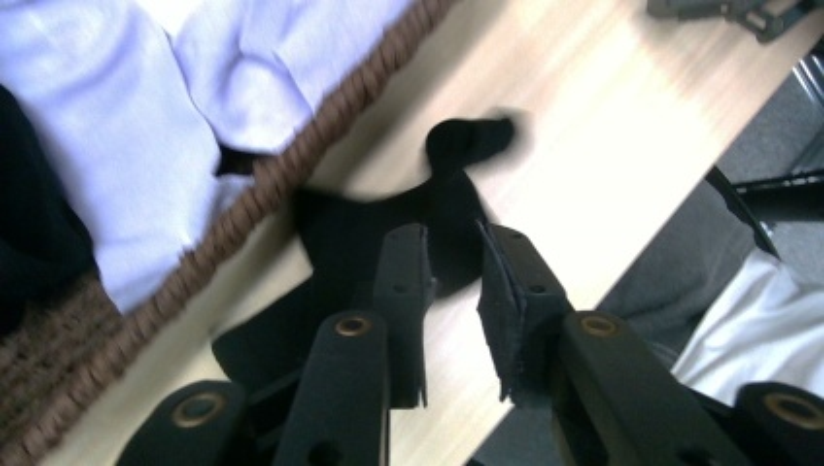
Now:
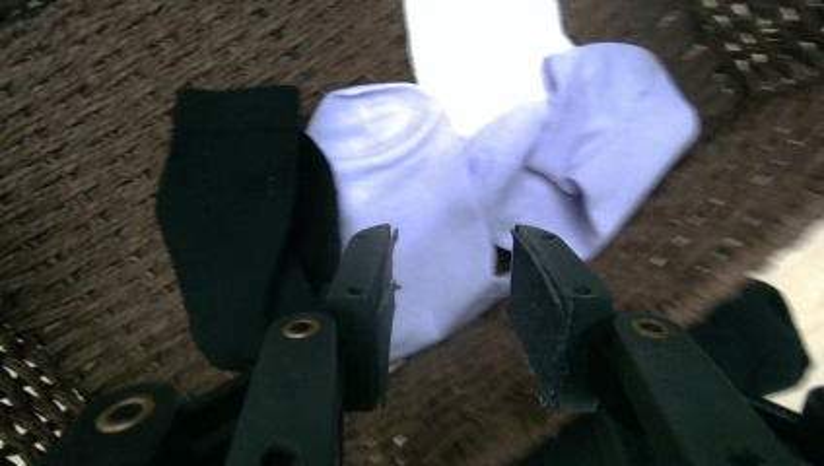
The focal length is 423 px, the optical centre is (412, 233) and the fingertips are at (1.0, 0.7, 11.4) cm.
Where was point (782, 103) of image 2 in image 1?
out of view
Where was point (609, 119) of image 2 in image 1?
out of view
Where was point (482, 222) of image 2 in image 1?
[204, 123]
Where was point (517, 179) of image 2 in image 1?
[233, 69]
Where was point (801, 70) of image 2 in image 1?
out of view
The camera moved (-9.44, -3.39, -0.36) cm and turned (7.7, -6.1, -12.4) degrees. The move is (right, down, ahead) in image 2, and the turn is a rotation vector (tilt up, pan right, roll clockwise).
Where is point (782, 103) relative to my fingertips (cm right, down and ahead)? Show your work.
In image 1: out of view, so can't triangulate
Depth ≈ 19.6 cm
Right of the camera ≈ 17.3 cm
Down from the camera ≈ -6.1 cm
Offset = (right, down, depth) − fingertips = (17.3, -6.1, 19.6) − (1.0, 0.7, 11.4) = (16.3, -6.8, 8.2) cm
Between the fingers? no
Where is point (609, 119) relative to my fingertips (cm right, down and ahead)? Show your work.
In image 1: out of view, so can't triangulate
Depth ≈ 20.4 cm
Right of the camera = (x − centre x) × depth ÷ focal length = (609 − 412) × 20.4 ÷ 423 = 9.5 cm
Down from the camera = (y − centre y) × depth ÷ focal length = (119 − 233) × 20.4 ÷ 423 = -5.5 cm
Offset = (right, down, depth) − fingertips = (9.5, -5.5, 20.4) − (1.0, 0.7, 11.4) = (8.5, -6.2, 9.0) cm
Between the fingers? no
